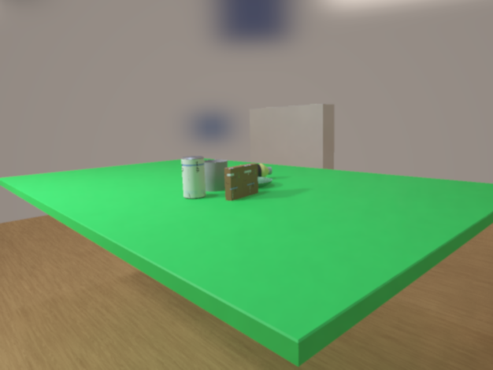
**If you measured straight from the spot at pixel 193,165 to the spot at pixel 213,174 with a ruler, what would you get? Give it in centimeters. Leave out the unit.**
11.9

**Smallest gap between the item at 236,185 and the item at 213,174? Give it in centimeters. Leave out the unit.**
9.3

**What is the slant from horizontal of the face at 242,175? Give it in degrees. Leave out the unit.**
90

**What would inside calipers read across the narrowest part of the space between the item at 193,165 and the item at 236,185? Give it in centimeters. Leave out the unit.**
7.8

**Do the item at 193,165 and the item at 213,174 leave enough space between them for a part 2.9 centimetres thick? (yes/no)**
yes

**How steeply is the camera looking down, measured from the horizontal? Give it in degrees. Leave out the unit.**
10

